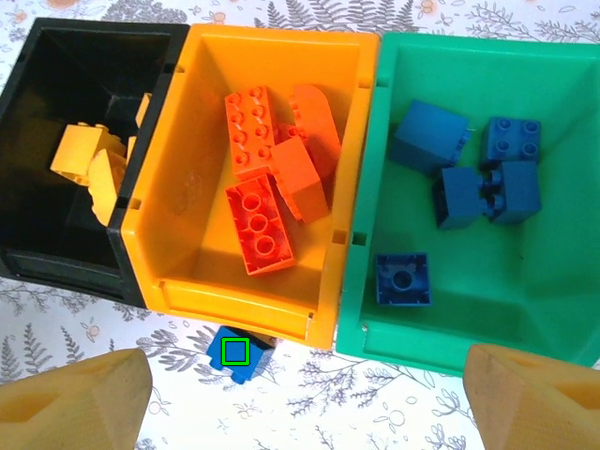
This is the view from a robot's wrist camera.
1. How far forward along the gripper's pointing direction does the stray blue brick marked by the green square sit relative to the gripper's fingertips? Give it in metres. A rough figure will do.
0.10
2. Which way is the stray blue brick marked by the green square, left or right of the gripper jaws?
left
